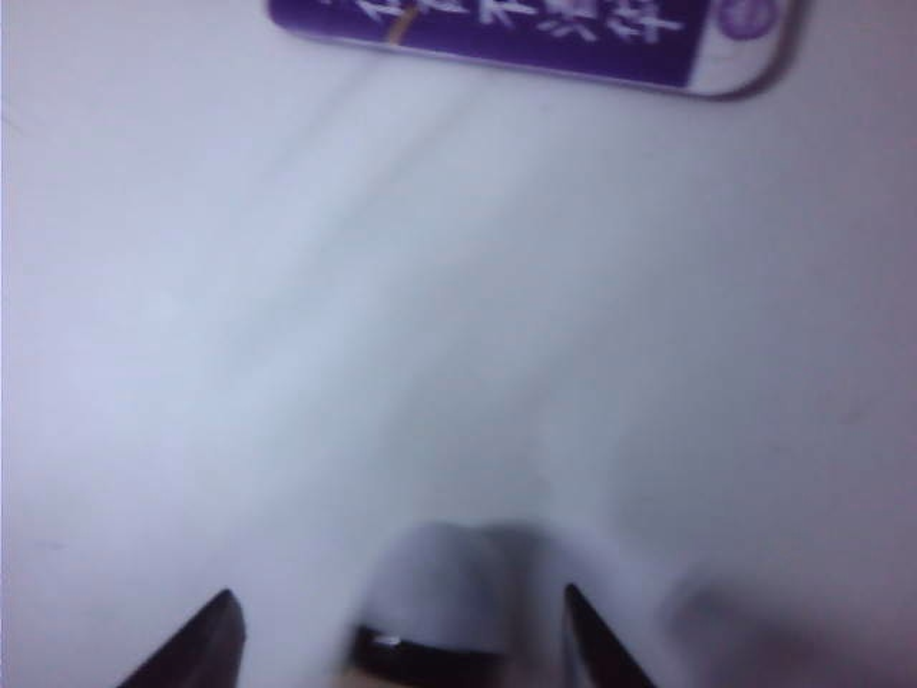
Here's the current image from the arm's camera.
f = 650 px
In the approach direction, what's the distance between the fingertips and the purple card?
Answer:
75 millimetres
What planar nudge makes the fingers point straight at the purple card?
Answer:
Right by 42 millimetres and up by 65 millimetres
